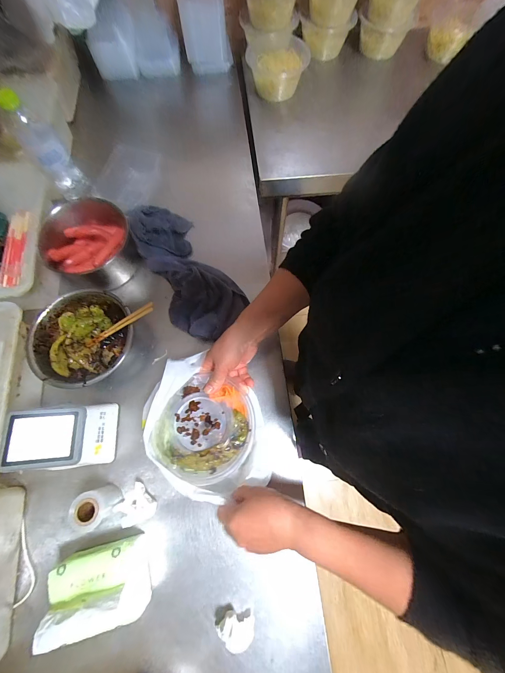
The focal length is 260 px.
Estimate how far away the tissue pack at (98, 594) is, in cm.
36.3
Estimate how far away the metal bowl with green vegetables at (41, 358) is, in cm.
49.6
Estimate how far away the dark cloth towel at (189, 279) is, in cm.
55.3
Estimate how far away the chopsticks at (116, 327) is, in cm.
47.9
